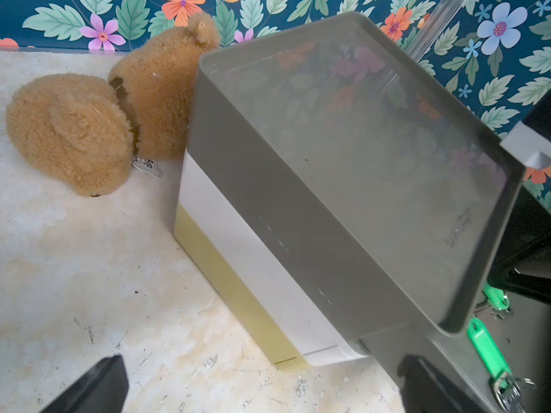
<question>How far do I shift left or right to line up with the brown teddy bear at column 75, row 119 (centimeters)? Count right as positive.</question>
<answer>-16.5</answer>
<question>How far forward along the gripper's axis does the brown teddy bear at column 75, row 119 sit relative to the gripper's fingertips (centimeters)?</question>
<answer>19.3</answer>
